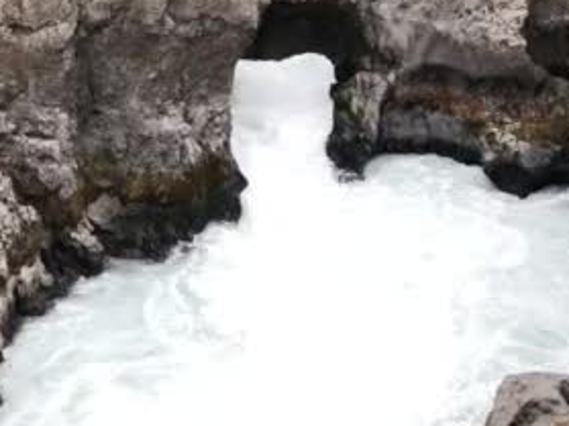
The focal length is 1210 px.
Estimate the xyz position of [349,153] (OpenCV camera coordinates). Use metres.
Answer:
(1.37, -1.24, 25.35)

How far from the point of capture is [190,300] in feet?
67.0

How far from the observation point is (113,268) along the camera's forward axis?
21.7 meters

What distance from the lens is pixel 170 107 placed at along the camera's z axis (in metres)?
22.8

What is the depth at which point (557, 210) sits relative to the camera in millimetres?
23762

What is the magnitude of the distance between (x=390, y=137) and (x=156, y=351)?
9.11m

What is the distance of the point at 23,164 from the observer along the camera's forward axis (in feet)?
68.4

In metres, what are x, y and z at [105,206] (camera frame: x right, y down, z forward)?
(-3.23, -0.11, 21.99)

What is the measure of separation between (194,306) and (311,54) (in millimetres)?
9380

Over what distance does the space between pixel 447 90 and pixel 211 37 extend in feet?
19.3

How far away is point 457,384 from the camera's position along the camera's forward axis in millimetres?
17928

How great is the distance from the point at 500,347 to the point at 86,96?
885 centimetres

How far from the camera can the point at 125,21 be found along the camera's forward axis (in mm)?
22154

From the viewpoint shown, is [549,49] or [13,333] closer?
[13,333]

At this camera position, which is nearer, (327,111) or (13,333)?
(13,333)

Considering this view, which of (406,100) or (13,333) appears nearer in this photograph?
(13,333)

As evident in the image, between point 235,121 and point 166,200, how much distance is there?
4.03 metres

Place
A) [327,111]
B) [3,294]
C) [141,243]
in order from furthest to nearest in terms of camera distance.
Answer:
1. [327,111]
2. [141,243]
3. [3,294]

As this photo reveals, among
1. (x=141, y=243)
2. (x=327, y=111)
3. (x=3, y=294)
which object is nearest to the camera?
(x=3, y=294)

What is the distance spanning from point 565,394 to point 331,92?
506 inches

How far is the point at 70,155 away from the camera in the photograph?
2150cm

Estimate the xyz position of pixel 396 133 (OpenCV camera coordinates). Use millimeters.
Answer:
(2412, -1710, 25973)

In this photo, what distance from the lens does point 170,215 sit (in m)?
22.4
